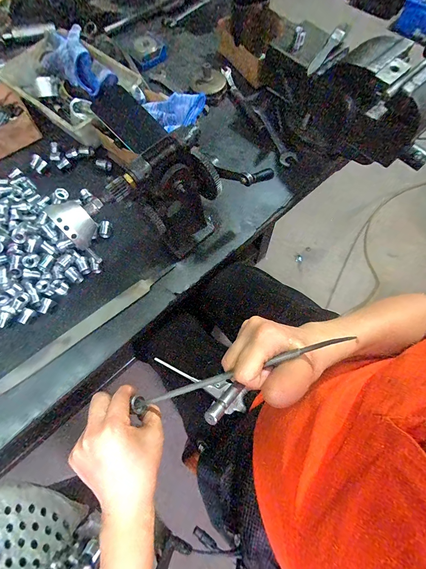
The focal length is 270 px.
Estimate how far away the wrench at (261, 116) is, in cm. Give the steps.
Edges: (220, 69), (292, 164)
Physical span across the line of sight ≈ 24.0 cm
Span in pixels = sqrt((292 - 220)^2 + (164 - 69)^2) = 119 px
Distance = focal length * physical span / span in pixels = 270 * 24.0 / 119 = 54.5 cm
